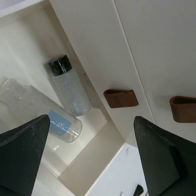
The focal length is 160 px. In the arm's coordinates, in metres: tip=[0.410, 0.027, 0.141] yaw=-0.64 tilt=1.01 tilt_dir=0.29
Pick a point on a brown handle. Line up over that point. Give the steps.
Brown handle: at (121, 98)
Where the gripper would land: (51, 107)
Offset right in the image: about 0.043 m
Offset up in the image: about 0.016 m
Image right, in the arm's axes = (cos(yaw), sin(yaw)) = (cos(-0.64), sin(-0.64)) = (0.802, -0.597)
Image up, in the arm's axes = (-sin(yaw), cos(yaw)) = (0.597, 0.802)
Move = offset right * image right + offset up * image up = 0.043 * (0.802, -0.597) + 0.016 * (0.597, 0.802) = (0.044, -0.013) m
New position = tip + move = (0.410, 0.027) + (0.044, -0.013) = (0.454, 0.014) m
Length of the move = sqrt(0.044^2 + (-0.013)^2) = 0.046 m
Lined up before the move (within 0.02 m)? 0.046 >= 0.02, so no
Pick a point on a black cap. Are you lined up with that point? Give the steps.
Black cap: at (61, 65)
Where the gripper would land: (51, 107)
Offset right in the image: about 0.020 m
Offset up in the image: about 0.055 m
Image right, in the arm's axes = (cos(yaw), sin(yaw)) = (cos(-0.64), sin(-0.64)) = (0.802, -0.597)
Image up, in the arm's axes = (-sin(yaw), cos(yaw)) = (0.597, 0.802)
Move = offset right * image right + offset up * image up = 0.020 * (0.802, -0.597) + 0.055 * (0.597, 0.802) = (0.049, 0.032) m
New position = tip + move = (0.410, 0.027) + (0.049, 0.032) = (0.459, 0.059) m
Length of the move = sqrt(0.049^2 + 0.032^2) = 0.059 m
Lined up (within 0.02 m)? 0.059 >= 0.02, so no
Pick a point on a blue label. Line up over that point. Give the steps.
Blue label: at (59, 123)
Where the gripper would land: (51, 107)
Offset right in the image: about 0.010 m
Offset up in the image: about -0.022 m
Image right, in the arm's axes = (cos(yaw), sin(yaw)) = (cos(-0.64), sin(-0.64)) = (0.802, -0.597)
Image up, in the arm's axes = (-sin(yaw), cos(yaw)) = (0.597, 0.802)
Move = offset right * image right + offset up * image up = 0.010 * (0.802, -0.597) + (-0.022) * (0.597, 0.802) = (-0.005, -0.024) m
New position = tip + move = (0.410, 0.027) + (-0.005, -0.024) = (0.405, 0.003) m
Length of the move = sqrt((-0.005)^2 + (-0.024)^2) = 0.025 m
Lined up before the move (within 0.02 m)? 0.025 >= 0.02, so no
